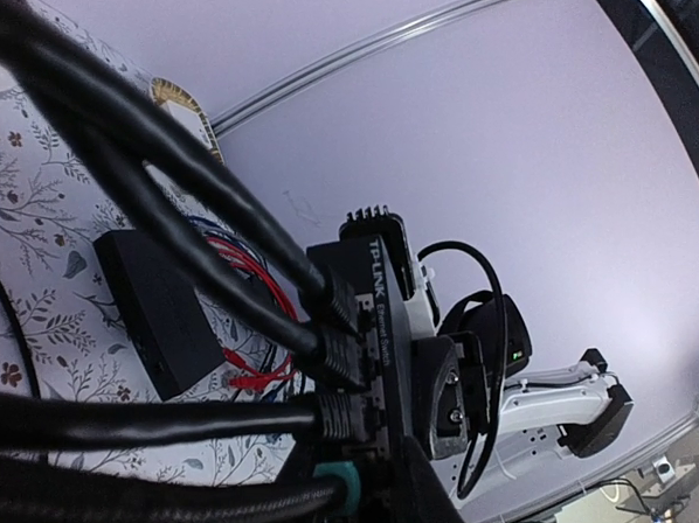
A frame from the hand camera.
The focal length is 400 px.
[request] Give me the depth of point (685, 195). I need it in cm. A rough figure will do. Just the number.
[reply] 65
[request] Find the distance between point (469, 218) and the camera. I need it in cm. A rough figure will do. Just the number.
[reply] 73
[request] Point (669, 368) and point (396, 464): which one is nearer to the camera?
[reply] point (396, 464)
[request] How much distance separates the camera from point (593, 305) in cm? A rough figure will do. Just the number.
[reply] 69
